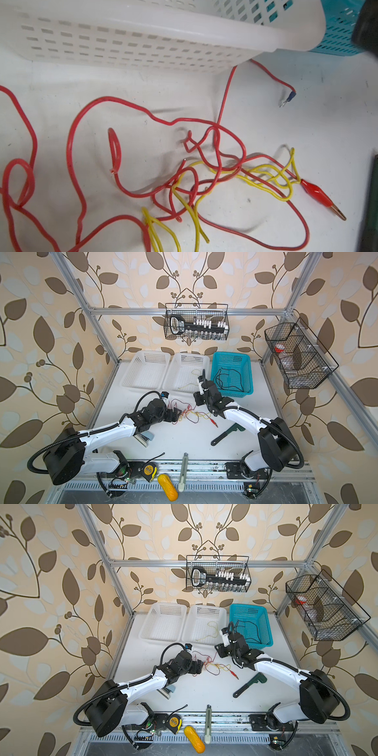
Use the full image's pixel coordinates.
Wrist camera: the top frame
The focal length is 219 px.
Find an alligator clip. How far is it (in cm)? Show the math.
Pixel: (318, 193)
Opposite edges: (300, 180), (343, 214)
Size in pixels = sqrt((343 - 300)**2 + (214 - 180)**2) = 55 px
Real size ~ 6.5 cm
Distance = focal length * real size / size in pixels = 219 * 6.5 / 55 = 25.9 cm
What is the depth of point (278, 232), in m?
0.232
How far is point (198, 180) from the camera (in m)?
0.206
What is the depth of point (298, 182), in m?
0.255
